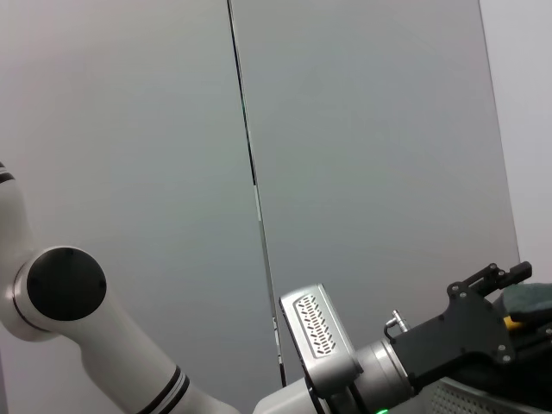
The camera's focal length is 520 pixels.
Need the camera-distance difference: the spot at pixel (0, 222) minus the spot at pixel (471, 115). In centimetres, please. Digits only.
-40
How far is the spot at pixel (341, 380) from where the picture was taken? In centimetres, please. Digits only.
40
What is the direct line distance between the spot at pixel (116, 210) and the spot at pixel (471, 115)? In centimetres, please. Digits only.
56
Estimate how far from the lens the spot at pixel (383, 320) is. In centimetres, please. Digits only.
77
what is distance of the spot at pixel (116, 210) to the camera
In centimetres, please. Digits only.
74
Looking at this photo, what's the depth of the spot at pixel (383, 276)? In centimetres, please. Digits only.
78
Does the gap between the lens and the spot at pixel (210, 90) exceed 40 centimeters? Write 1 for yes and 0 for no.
1
